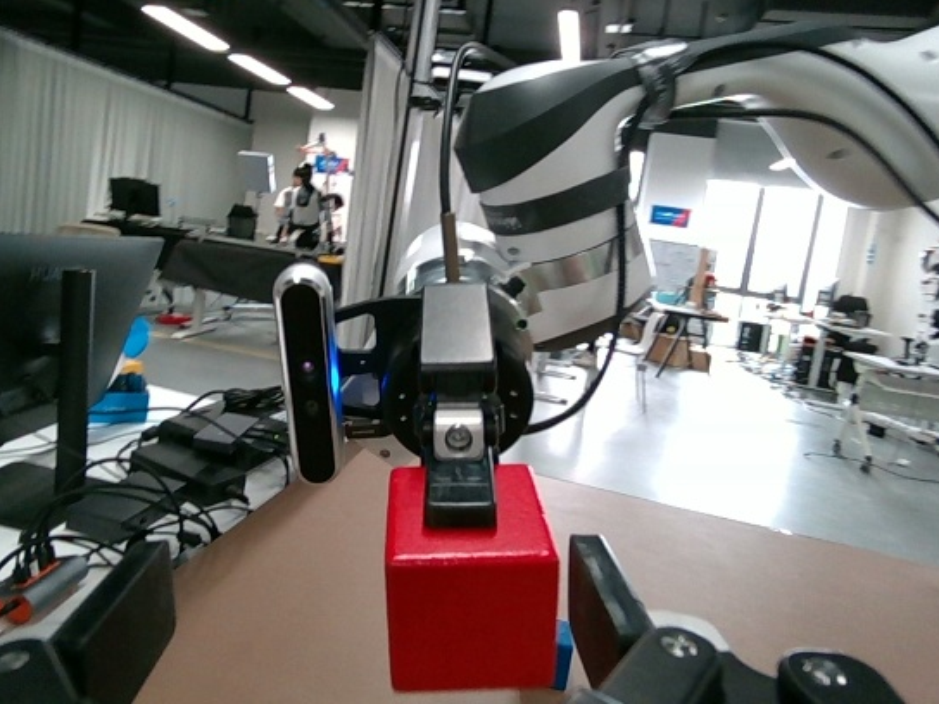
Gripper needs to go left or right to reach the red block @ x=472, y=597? Right
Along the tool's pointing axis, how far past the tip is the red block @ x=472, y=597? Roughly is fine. 9 centimetres
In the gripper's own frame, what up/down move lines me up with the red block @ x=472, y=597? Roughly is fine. 6 centimetres down
